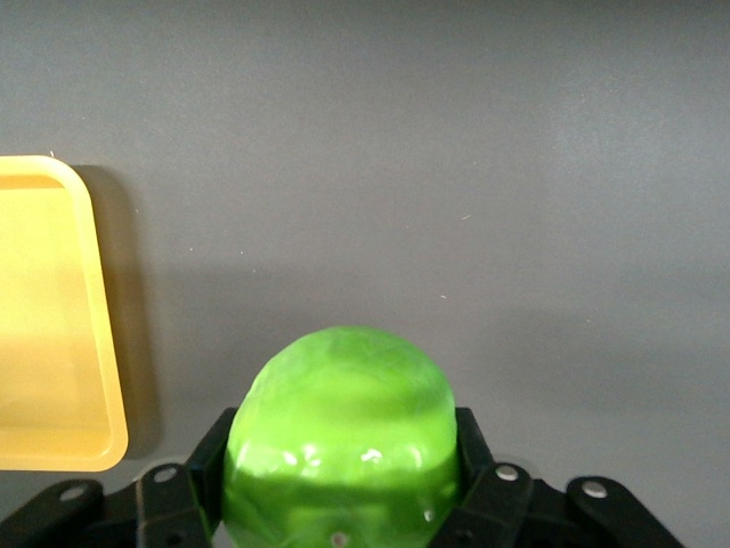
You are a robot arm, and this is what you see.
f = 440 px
Report the depth value at point (570, 48). In cm, please. Number only.
30.6
Tell me the distance from the viewpoint to point (305, 85). In cm, please. Number only.
32.4
Tell me the distance from the viewpoint to point (651, 81). In cm, please. Number only.
30.7
What's the depth to point (624, 283), in cm? Number only.
33.9
From the camera, how far is point (683, 414), in cm? Number only.
35.9
Say the depth of point (568, 244). In cm, please. Number only.
33.5
How far is point (446, 131) from where the picture was taken, in cm? Number only.
32.4
